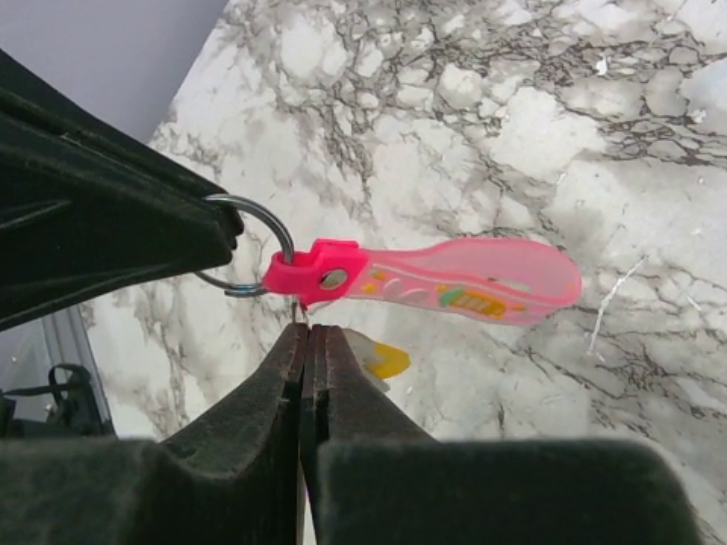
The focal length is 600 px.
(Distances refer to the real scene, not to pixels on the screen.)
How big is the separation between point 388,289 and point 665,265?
13.4 cm

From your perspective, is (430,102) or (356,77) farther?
(356,77)

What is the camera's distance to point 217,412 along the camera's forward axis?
3.54 inches

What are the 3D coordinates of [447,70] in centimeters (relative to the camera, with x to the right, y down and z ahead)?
(4.9, -11.9, 35.2)

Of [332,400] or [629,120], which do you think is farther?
[629,120]

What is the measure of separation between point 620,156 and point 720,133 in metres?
0.038

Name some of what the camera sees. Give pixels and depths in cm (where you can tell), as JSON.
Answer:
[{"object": "pink key", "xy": [458, 282], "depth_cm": 16.6}, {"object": "keyring", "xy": [273, 220]}]

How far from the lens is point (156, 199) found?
0.128 m

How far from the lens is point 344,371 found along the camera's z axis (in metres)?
0.108

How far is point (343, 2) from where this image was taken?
1.497 ft

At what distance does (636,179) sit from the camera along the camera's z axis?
0.252 meters

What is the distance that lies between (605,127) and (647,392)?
0.119 metres

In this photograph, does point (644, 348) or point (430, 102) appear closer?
point (644, 348)

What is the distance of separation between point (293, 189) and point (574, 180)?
0.691 ft

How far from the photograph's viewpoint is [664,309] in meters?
0.229

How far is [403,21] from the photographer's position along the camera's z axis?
39.6 cm

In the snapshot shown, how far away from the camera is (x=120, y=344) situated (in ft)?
1.755

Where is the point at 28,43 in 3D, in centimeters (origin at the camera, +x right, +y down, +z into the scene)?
(-33.7, -23.0, 57.6)
